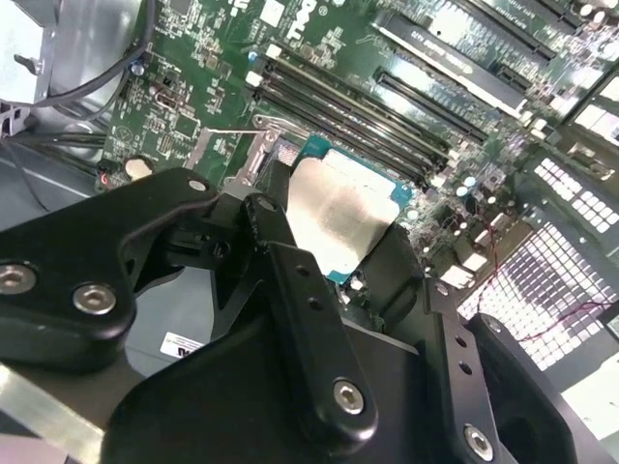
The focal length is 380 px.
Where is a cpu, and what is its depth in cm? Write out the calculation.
Position in the image: (344, 215)
Edges: (290, 177), (379, 240)
Size in the image = sqrt((379 - 290)**2 + (240 - 177)**2) = 109 px
Real size ~ 4.3 cm
Distance from the camera = focal length * real size / size in the image = 380 * 4.3 / 109 = 15.0 cm
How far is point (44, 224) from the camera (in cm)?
6.9
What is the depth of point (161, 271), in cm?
9.9
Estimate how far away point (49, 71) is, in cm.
19.3
